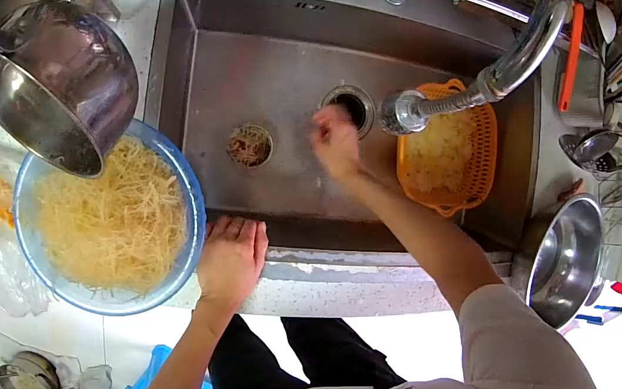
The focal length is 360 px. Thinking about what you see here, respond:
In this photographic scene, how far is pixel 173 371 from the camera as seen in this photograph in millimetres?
362

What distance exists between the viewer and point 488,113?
0.664m

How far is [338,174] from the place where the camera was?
0.548m

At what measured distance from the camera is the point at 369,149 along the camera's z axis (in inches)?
30.55

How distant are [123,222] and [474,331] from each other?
1.214 ft

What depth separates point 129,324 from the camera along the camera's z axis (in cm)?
125.5

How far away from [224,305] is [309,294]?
5.23 inches

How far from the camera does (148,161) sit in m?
0.388

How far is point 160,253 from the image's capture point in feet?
1.269

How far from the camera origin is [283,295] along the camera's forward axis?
0.510m

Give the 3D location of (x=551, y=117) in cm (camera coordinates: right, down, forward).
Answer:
(48.8, -13.3, 58.8)

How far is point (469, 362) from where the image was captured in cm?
28.0

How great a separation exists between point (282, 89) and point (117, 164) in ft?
1.221

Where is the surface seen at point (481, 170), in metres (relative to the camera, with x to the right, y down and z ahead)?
(0.368, -0.043, 0.709)

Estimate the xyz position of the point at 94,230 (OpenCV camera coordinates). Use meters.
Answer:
(-0.224, 0.042, 0.328)
